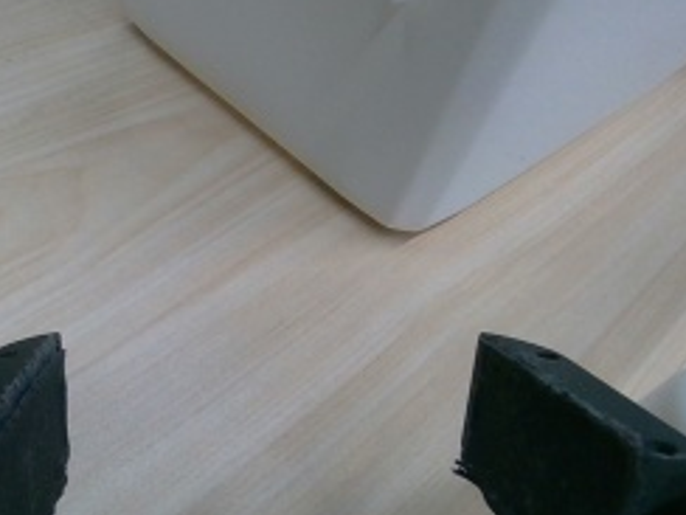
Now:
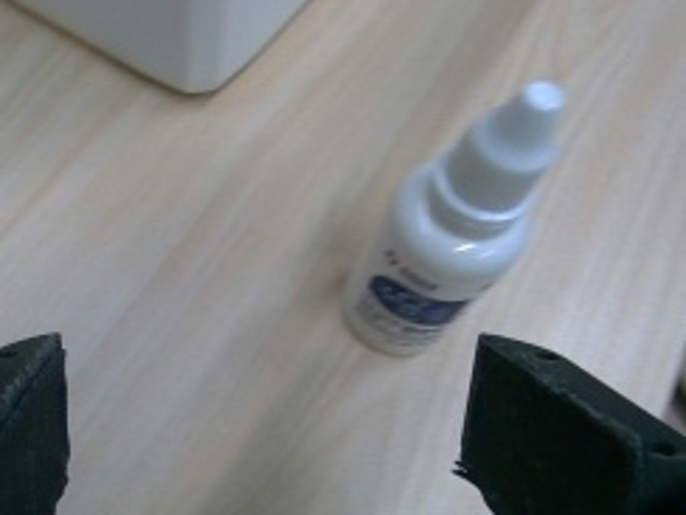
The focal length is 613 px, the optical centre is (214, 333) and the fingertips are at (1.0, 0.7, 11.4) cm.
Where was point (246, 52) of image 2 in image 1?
[459, 203]
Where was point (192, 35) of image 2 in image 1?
[421, 169]
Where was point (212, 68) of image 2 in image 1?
[426, 209]
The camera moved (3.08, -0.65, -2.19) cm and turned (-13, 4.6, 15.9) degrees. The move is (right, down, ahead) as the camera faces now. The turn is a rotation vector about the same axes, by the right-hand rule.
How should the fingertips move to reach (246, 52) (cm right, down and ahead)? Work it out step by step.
Same point in image 1: (459, 203)
Lens distortion: small
Corrected for the turn = (459, 203) rotated by (13, -4.6, -15.9) degrees = (356, -7)
Disparity in x = 356 - 246 = 110 px
Pixels from centre = 356 - 214 = 142 px
Depth = (focal length * move right - pixels from centre * move ahead) / disparity = (613 * 3.08 - 142 * (-2.19)) / 110 = (1888.04 - (-310.98)) / 110 = 2199.02 / 110 = 20.0 cm
Right of the camera = (x - centre x) * depth / focal length = (246 - 214) * 20.0 / 613 = 1.0 cm
Down from the camera = (y - centre y) * depth / focal length = (52 - 333) * 20.0 / 613 = -9.2 cm
Offset = (right, down, depth) - fingertips = (1.0, -9.2, 20.0) - (1.0, 0.7, 11.4) = (0.0, -9.9, 8.6) cm
Between the fingers? no
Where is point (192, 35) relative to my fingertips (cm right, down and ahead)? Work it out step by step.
Same point in image 1: (421, 169)
Lens distortion: small
Corrected for the turn = (421, 169) rotated by (13, -4.6, -15.9) degrees = (309, -35)
Disparity in x = 309 - 192 = 117 px
Pixels from centre = 309 - 214 = 95 px
Depth = (focal length * move right - pixels from centre * move ahead) / disparity = (613 * 3.08 - 95 * (-2.19)) / 117 = (1888.04 - (-208.05)) / 117 = 2096.09 / 117 = 17.9 cm
Right of the camera = (x - centre x) * depth / focal length = (192 - 214) * 17.9 / 613 = -0.6 cm
Down from the camera = (y - centre y) * depth / focal length = (35 - 333) * 17.9 / 613 = -8.7 cm
Offset = (right, down, depth) - fingertips = (-0.6, -8.7, 17.9) - (1.0, 0.7, 11.4) = (-1.6, -9.4, 6.5) cm
Between the fingers? no
